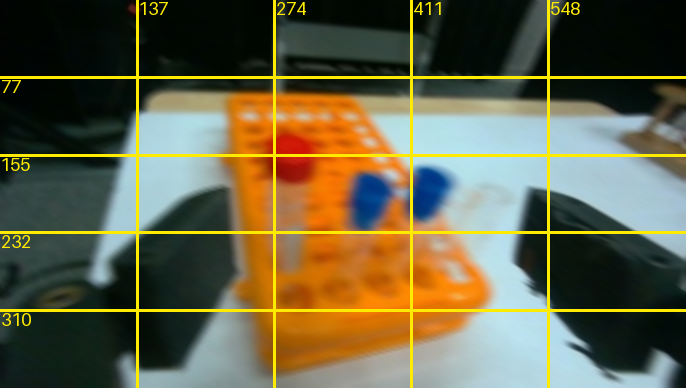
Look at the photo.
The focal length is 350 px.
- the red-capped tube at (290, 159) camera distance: 13.1 cm
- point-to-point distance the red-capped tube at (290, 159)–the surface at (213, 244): 5.6 cm
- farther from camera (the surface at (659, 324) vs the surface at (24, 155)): the surface at (24, 155)
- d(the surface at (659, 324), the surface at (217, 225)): 9.0 cm
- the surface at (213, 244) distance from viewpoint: 8.3 cm
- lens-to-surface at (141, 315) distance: 6.3 cm
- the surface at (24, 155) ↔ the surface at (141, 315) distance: 153.3 cm
